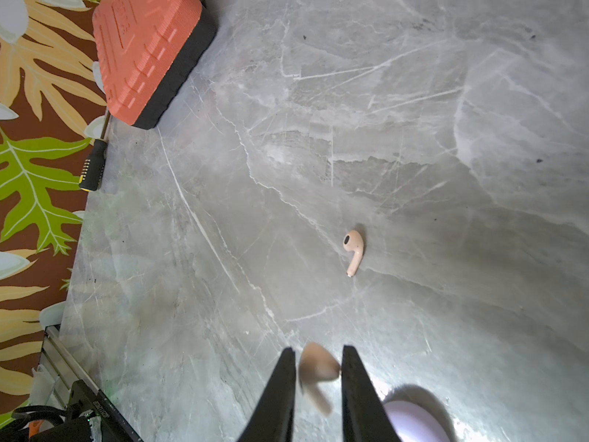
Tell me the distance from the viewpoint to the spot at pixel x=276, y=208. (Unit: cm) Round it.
24

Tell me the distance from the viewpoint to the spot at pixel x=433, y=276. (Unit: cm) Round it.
16

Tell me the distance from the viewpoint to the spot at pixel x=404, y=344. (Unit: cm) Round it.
16

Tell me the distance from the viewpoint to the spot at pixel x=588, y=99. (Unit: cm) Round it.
12

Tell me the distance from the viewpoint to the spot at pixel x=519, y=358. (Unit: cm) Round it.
13

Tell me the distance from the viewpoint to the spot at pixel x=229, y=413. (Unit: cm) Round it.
24

